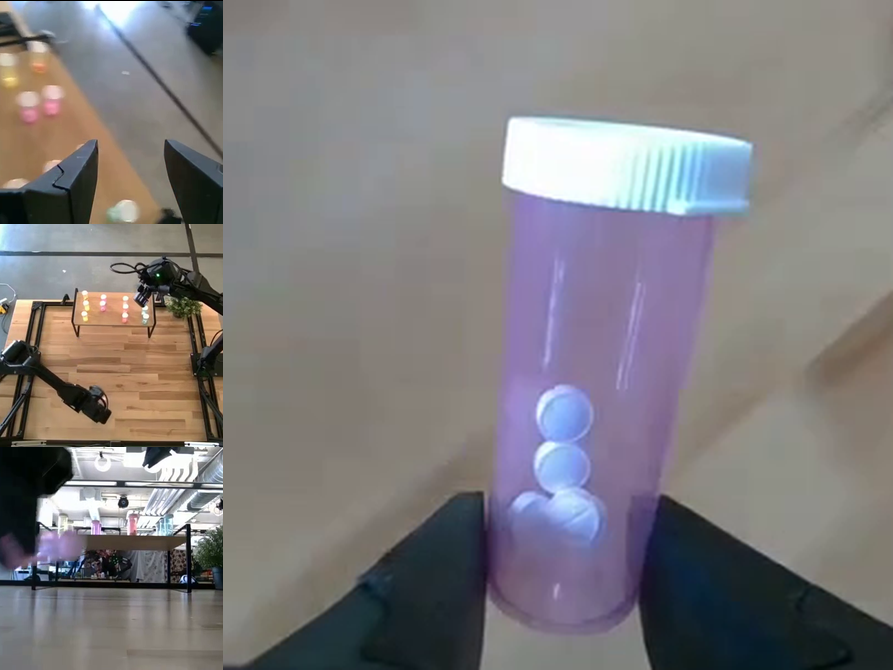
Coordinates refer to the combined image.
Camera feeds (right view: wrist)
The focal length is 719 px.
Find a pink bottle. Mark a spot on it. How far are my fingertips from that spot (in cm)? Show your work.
Where the fingertips would meet: pixel (572, 529), depth: about 11.0 cm
Pink bottle: pixel (595, 399), depth: about 8.7 cm
Ahead = object depth - fingertip depth = 8.7 - 11.0 = -2.3 cm
Right of the fingertips: about 0.1 cm
Down from the fingertips: about -2.0 cm
Total distance = sqrt(ahead^2 + right^2 + down^2) = sqrt((-2.3)^2 + 0.1^2 + (-2.0)^2) = 3.0 cm
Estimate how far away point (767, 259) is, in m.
0.155
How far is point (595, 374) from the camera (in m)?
0.086
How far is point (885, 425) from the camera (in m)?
0.178
